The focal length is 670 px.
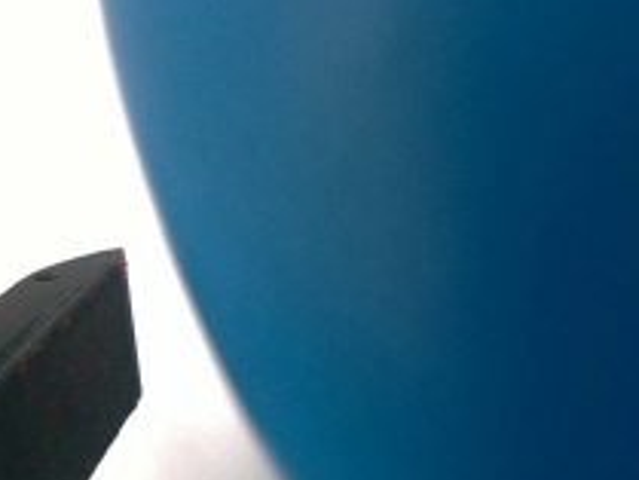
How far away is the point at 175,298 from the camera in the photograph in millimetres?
197

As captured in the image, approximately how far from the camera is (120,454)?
0.17m

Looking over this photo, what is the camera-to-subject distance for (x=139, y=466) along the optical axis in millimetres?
172

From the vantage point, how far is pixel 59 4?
0.912 feet

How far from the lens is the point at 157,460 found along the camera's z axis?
0.17 m

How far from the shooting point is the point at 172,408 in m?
0.18

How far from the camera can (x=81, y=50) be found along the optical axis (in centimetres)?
26.2

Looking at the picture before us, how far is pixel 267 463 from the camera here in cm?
16.9

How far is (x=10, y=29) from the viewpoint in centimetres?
27.2
